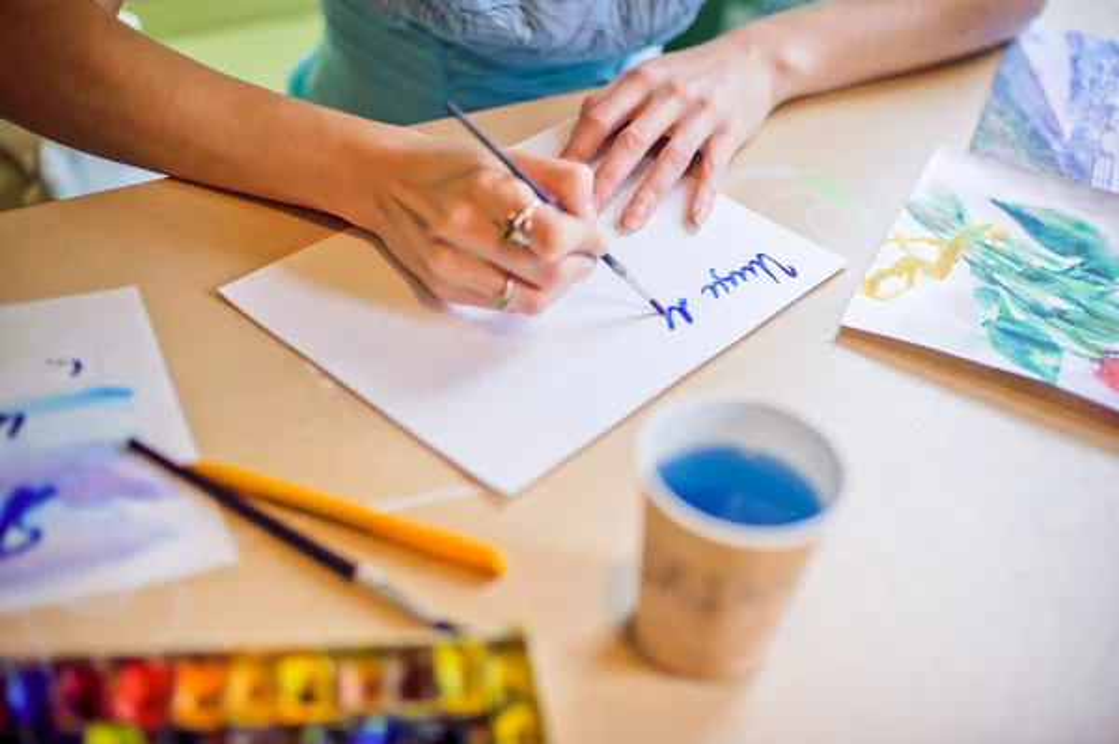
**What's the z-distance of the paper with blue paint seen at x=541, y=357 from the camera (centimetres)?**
The camera is separated from the paper with blue paint seen at x=541, y=357 by 69.6 centimetres.

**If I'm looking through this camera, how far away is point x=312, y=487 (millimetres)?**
The distance between the lens and point x=312, y=487 is 630 millimetres.

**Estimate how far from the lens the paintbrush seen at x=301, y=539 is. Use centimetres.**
The paintbrush seen at x=301, y=539 has a depth from the camera of 60.4 centimetres.

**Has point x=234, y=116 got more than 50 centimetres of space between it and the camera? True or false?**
true

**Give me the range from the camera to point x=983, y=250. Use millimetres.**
The depth of point x=983, y=250 is 787 millimetres.

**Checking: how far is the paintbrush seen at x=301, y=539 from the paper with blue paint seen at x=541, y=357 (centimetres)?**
The vector from the paintbrush seen at x=301, y=539 to the paper with blue paint seen at x=541, y=357 has a length of 15.6 centimetres.

